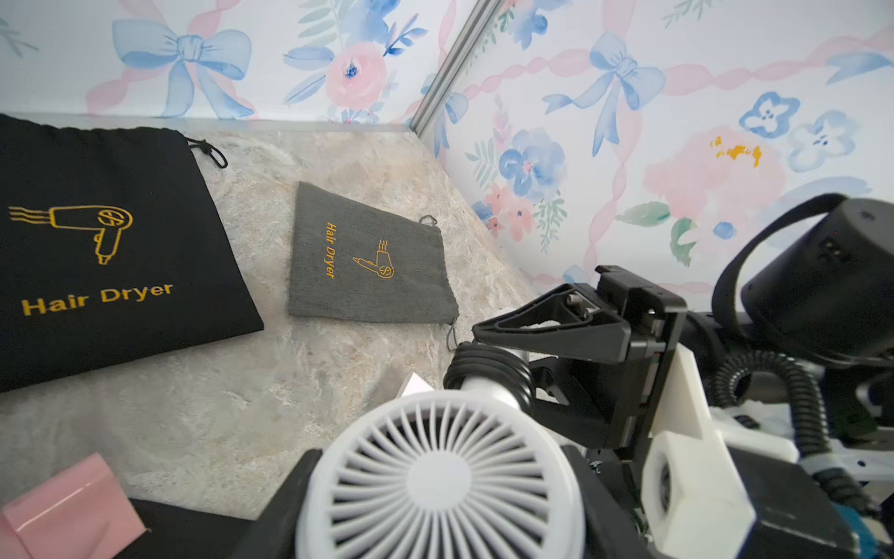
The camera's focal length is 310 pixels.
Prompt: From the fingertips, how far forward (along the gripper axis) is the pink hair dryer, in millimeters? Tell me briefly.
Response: 43 millimeters in the pointing direction.

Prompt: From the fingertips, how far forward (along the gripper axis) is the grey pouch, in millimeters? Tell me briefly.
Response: 373 millimeters in the pointing direction.

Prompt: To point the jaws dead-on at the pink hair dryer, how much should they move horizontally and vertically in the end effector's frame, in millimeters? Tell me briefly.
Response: 209 millimeters left and 95 millimeters down.

